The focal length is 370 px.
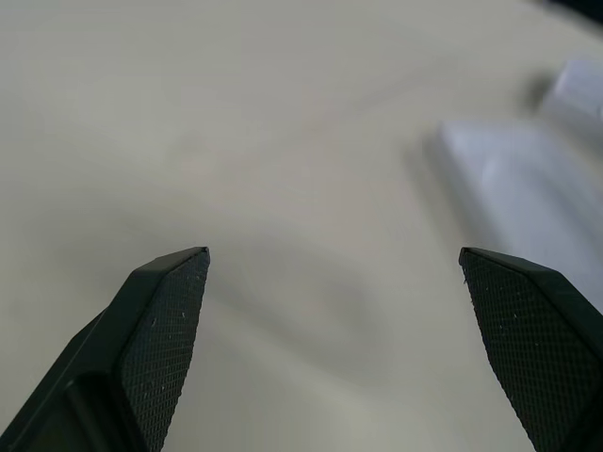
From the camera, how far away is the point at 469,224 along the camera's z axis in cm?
21.4

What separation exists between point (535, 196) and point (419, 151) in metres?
0.080

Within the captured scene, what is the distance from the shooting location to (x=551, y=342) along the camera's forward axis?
0.066 meters

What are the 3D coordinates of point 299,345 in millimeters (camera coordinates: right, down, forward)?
(-1, 45, 143)

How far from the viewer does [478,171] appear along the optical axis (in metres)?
0.243

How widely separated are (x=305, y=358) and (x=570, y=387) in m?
0.091

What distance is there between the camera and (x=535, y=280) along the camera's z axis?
0.073 m

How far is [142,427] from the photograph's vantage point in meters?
0.061

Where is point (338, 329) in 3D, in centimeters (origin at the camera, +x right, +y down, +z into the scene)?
(1.5, 4.2, 15.5)

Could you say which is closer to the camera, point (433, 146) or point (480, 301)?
point (480, 301)

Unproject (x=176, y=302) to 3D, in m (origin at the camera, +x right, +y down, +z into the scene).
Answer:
(-0.026, 0.016, 0.077)

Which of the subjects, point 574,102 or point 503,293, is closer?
point 503,293

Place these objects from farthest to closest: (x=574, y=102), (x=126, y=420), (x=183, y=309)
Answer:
(x=574, y=102)
(x=183, y=309)
(x=126, y=420)

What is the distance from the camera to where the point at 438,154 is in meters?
0.246

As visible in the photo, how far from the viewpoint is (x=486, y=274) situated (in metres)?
0.090

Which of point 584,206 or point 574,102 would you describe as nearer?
point 584,206

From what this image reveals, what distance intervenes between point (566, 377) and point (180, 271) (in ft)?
0.247

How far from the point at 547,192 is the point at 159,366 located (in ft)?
0.866

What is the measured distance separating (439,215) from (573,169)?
0.135m

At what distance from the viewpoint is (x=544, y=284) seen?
0.235 feet

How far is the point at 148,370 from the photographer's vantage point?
0.206 feet

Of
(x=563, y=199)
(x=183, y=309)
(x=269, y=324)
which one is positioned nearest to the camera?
(x=183, y=309)
